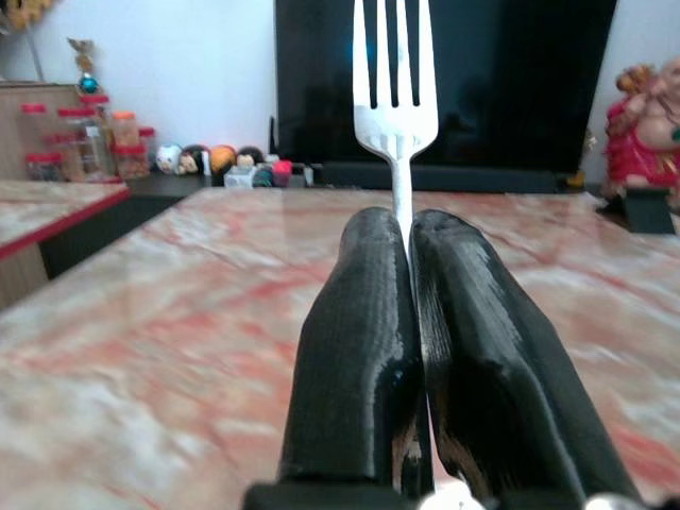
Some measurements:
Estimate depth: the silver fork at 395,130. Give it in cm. 11.7 cm
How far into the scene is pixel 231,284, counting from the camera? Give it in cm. 47.3 cm
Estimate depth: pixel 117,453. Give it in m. 0.263 m
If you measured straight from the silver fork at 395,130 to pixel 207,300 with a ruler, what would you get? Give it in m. 0.365 m
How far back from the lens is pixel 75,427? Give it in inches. 11.1 in
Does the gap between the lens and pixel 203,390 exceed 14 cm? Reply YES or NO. YES
